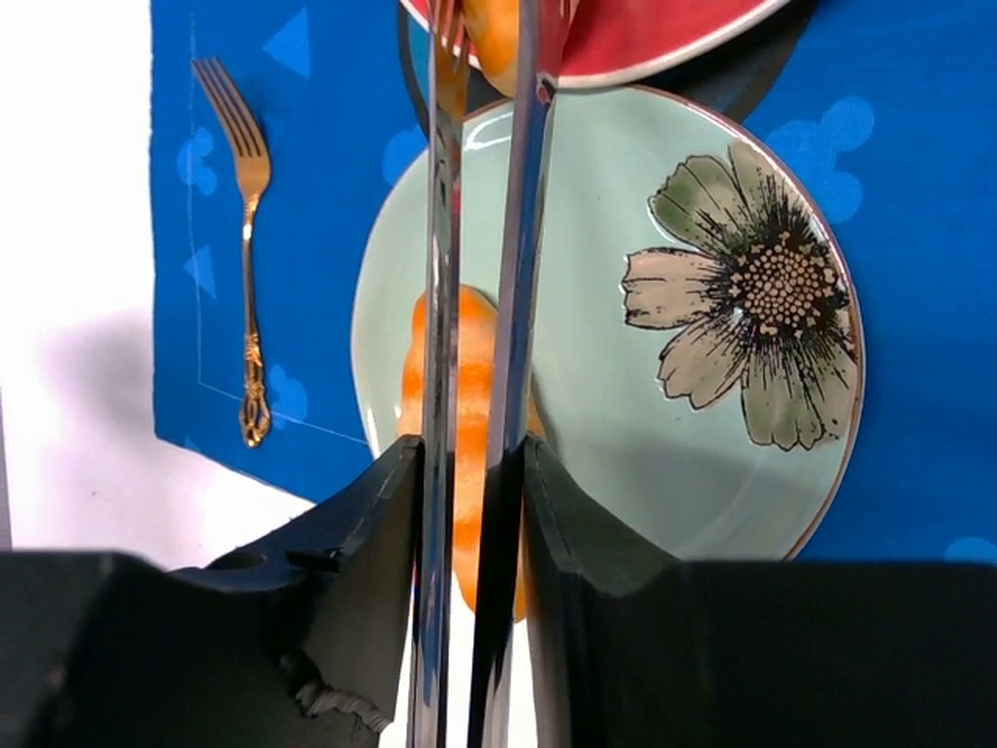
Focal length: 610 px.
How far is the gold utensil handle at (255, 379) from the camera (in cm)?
34.8
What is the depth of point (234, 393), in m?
0.355
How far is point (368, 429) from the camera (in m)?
0.276
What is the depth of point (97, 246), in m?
0.416
